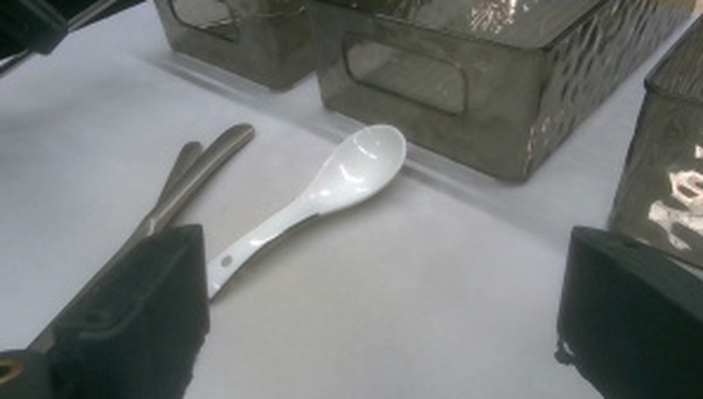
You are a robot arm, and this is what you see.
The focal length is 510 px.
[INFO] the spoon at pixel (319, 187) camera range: 28 centimeters.
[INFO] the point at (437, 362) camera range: 20 centimeters.
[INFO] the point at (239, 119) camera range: 35 centimeters.
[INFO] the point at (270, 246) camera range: 25 centimeters.
